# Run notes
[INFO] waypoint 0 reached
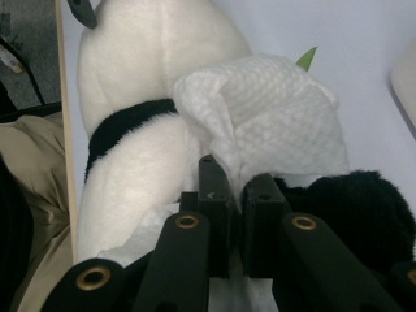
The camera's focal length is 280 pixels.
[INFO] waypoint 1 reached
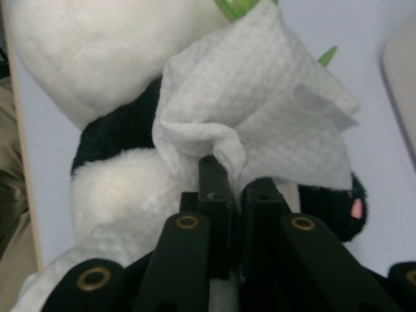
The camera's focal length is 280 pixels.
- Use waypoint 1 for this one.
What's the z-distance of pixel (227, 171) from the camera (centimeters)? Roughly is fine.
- 9cm.
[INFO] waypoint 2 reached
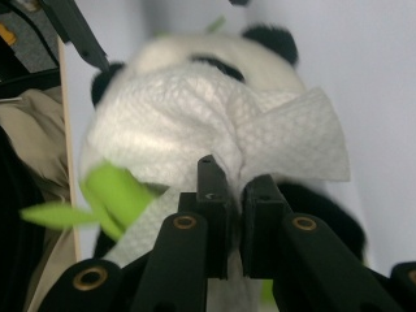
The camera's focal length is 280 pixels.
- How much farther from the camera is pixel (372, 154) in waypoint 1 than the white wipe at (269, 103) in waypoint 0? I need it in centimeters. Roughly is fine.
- 14cm.
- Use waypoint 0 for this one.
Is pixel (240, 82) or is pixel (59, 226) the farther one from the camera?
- Pixel (59, 226).
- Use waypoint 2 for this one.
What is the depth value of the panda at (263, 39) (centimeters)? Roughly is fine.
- 17cm.
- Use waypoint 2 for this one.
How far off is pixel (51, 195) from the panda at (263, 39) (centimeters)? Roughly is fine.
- 32cm.
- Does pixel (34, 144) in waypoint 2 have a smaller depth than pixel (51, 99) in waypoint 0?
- Yes.
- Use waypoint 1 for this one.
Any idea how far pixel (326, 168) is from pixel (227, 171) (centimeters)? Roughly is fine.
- 3cm.
